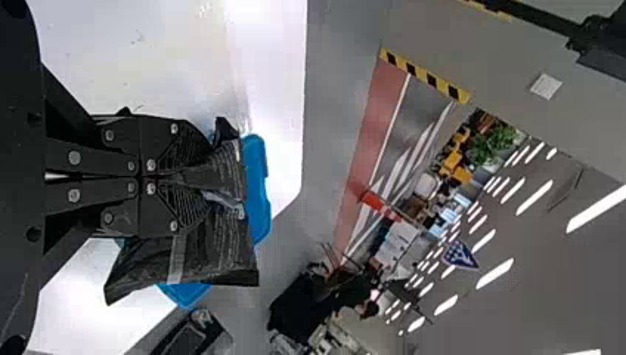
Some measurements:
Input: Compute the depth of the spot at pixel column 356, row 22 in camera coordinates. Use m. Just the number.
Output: 2.121
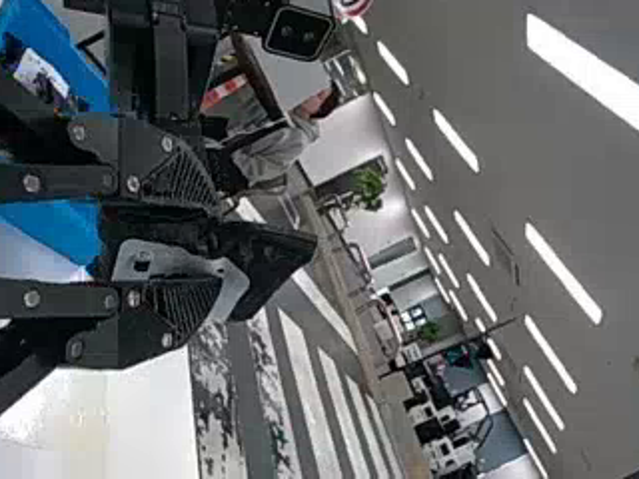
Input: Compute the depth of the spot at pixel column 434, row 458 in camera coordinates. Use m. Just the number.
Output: 8.571
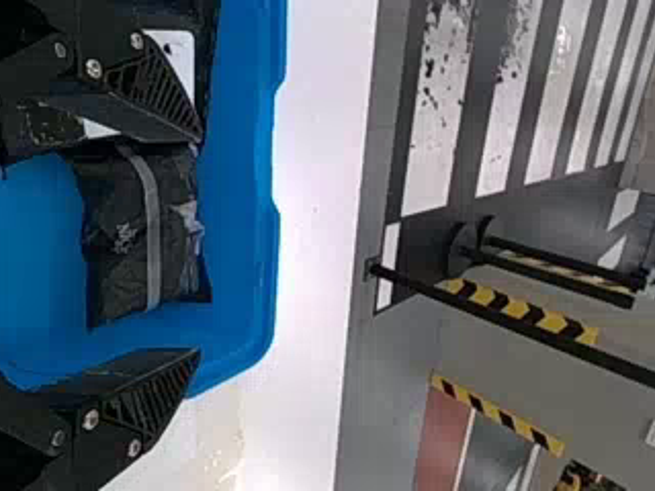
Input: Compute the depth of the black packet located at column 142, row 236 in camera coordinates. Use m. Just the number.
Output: 0.275
